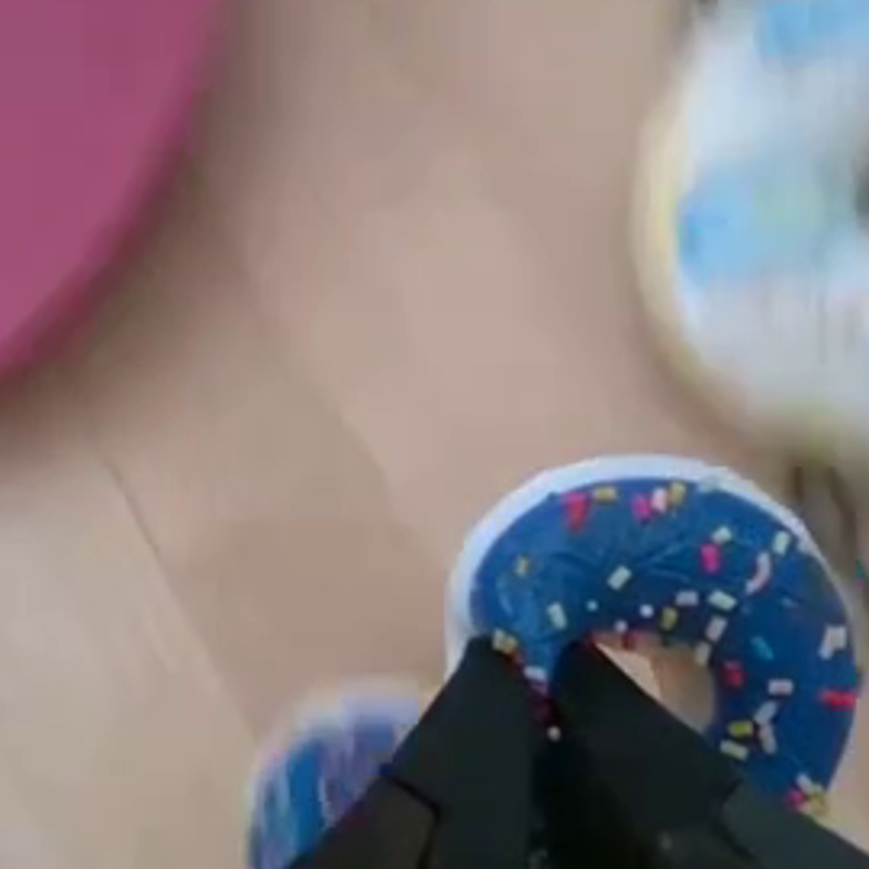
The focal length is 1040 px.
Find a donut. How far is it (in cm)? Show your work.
Pixel: (632, 551)
Endpoints: (486, 518), (858, 680)
Span in the image = √((858 - 486)² + (680 - 518)²) = 406 px
Actual span ≈ 4.4 cm
Depth = focal length · actual span / span in the image = 1040 · 4.4 / 406 = 11.3 cm
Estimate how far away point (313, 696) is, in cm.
20.3
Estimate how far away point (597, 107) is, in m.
0.200
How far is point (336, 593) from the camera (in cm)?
20.4
